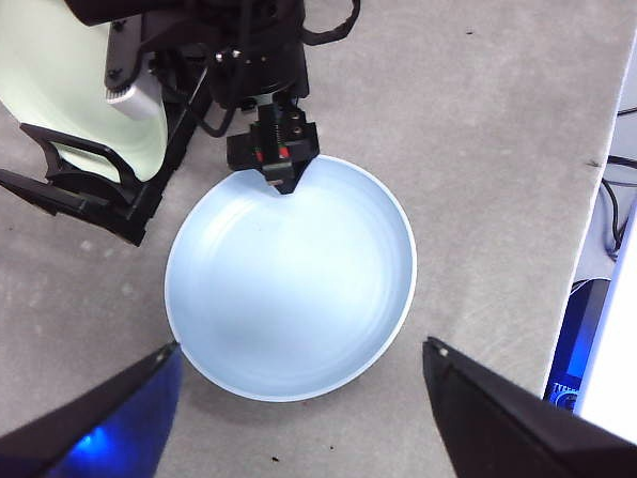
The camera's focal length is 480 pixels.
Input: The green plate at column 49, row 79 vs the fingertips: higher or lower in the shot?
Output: higher
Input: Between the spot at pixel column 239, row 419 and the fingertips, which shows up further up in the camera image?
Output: the fingertips
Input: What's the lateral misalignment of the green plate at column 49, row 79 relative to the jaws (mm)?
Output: 223 mm left
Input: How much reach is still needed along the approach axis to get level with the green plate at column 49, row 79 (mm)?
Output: 342 mm
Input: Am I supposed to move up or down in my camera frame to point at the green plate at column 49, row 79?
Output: up
